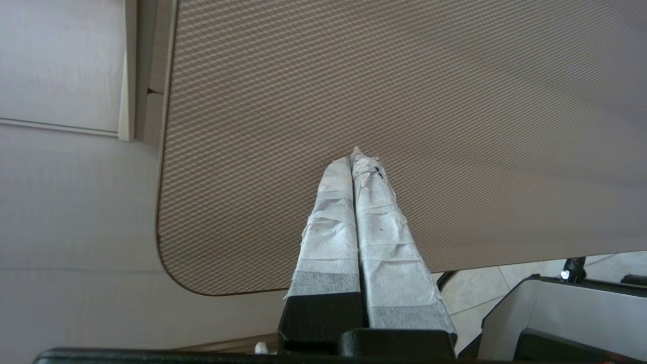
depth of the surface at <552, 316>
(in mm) ~556 mm
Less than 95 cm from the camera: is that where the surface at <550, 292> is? Yes
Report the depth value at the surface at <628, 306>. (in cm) ~47.6 cm
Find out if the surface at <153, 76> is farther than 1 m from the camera No
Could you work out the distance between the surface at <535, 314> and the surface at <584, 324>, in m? ~0.075 m
